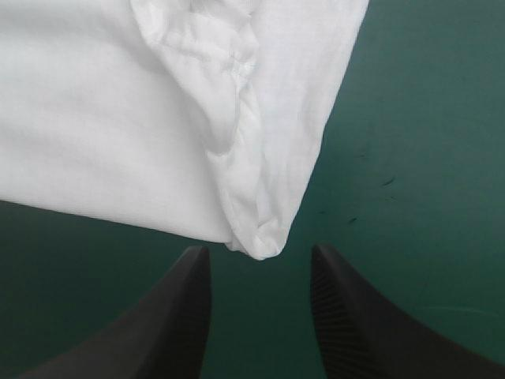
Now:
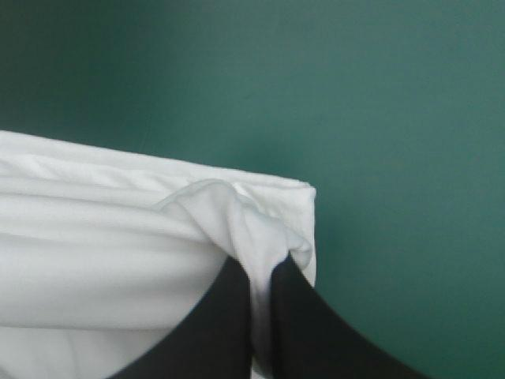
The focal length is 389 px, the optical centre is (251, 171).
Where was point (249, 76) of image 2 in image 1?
out of view
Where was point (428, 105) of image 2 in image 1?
out of view
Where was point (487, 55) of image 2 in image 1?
out of view
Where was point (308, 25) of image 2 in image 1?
out of view
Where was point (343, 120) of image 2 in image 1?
out of view
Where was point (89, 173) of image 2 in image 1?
out of view
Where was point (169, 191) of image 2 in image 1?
out of view
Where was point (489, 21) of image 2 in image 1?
out of view
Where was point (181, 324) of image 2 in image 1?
on the gripper
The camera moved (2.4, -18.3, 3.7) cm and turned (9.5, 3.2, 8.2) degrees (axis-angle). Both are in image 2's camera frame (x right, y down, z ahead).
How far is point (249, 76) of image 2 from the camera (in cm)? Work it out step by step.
Same point in image 1: out of view, so can't triangulate
Depth by eye ≈ 19.8 cm
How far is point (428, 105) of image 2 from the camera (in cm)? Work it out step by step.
Same point in image 1: out of view, so can't triangulate
Depth by eye ≈ 19.5 cm
